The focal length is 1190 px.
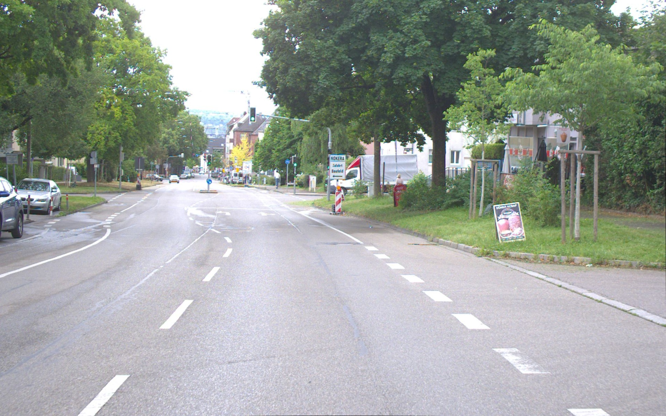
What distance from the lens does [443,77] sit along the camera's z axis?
143 feet

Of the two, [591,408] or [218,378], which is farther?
[218,378]

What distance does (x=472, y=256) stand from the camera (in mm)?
24743

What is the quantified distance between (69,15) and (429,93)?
18.2m

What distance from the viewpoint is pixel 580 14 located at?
4162cm

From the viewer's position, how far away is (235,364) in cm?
1026

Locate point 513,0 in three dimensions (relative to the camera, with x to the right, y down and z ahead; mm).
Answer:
(6539, -7255, 42609)

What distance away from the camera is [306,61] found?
42788 millimetres

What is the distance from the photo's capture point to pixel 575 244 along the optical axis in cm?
2406

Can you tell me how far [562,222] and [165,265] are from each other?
11.1 metres

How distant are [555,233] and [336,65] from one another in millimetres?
17263

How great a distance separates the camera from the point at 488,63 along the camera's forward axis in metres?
35.4

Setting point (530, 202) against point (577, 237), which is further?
point (530, 202)

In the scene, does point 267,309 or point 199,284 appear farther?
point 199,284

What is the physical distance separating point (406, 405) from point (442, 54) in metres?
34.4

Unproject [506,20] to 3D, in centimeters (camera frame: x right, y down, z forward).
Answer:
(668, -694, 4521)

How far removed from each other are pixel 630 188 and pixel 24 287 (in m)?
25.8

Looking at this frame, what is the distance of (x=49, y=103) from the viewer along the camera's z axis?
2171 inches

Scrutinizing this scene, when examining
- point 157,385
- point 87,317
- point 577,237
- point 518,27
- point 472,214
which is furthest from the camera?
point 518,27

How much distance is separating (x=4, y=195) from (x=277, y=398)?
22649 mm

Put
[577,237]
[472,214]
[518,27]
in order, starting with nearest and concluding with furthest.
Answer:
[577,237]
[472,214]
[518,27]

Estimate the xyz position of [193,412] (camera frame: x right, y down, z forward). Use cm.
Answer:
(-95, 143, 818)

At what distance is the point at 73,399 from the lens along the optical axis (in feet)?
28.0
